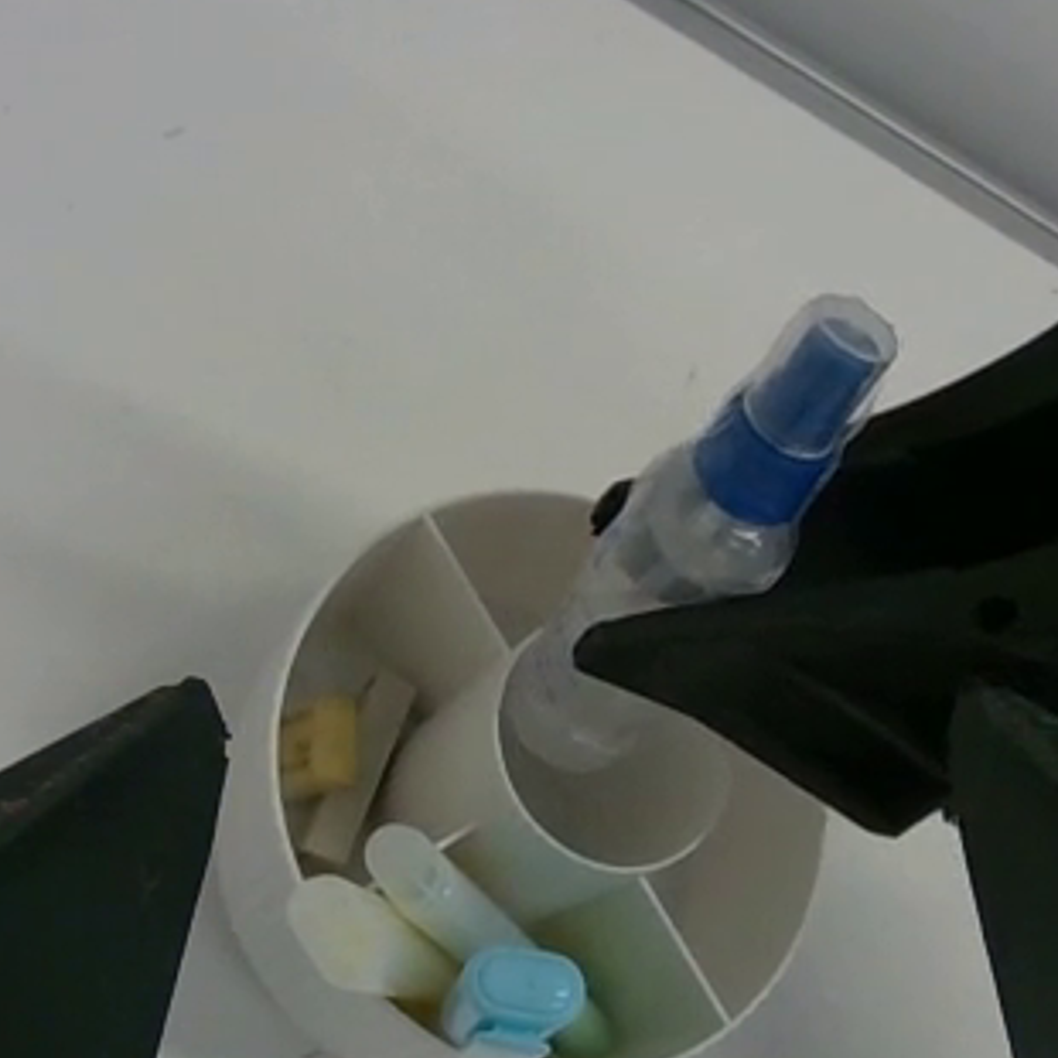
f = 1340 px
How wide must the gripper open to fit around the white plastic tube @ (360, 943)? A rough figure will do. 2 centimetres
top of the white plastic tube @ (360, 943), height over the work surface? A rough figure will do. 11 centimetres
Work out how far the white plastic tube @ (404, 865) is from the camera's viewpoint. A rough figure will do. 28 centimetres
